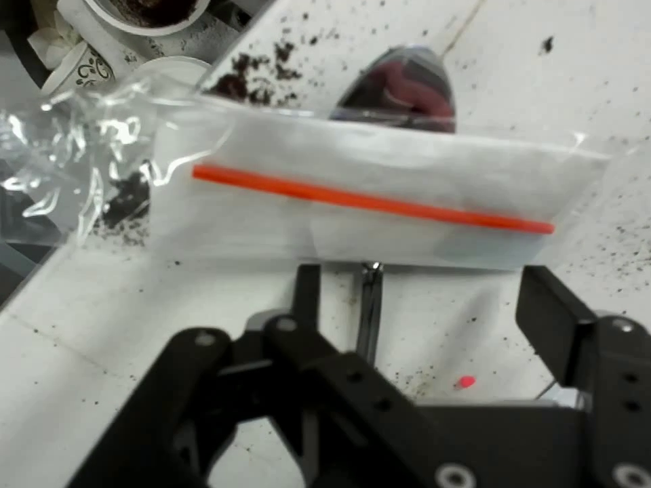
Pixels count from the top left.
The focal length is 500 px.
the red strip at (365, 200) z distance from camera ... 136mm
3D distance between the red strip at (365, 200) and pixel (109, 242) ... 83mm
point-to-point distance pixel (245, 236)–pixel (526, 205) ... 84mm
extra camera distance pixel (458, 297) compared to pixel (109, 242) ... 28mm
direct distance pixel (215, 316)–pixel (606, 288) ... 150mm
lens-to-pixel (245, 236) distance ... 141mm
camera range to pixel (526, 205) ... 149mm
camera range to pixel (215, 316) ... 175mm
